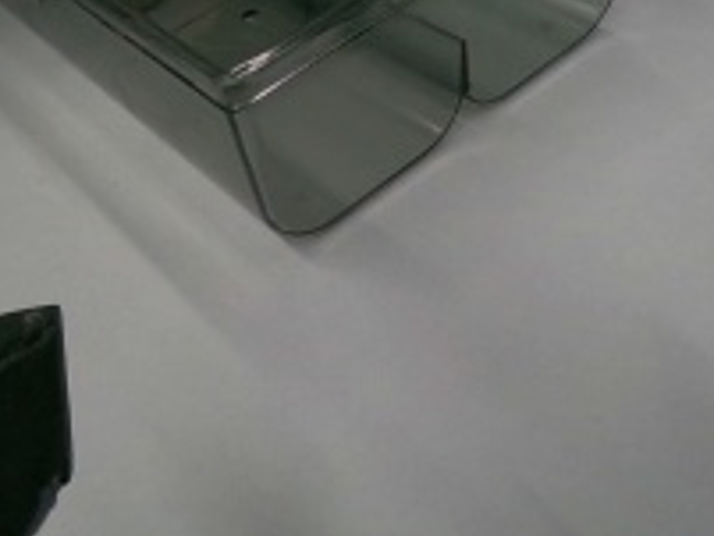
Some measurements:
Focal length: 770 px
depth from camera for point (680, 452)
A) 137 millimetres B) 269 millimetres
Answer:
A) 137 millimetres
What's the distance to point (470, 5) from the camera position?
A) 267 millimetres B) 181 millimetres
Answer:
B) 181 millimetres
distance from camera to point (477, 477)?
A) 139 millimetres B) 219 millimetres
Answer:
A) 139 millimetres
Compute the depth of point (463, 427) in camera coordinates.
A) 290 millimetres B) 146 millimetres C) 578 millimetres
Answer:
B) 146 millimetres
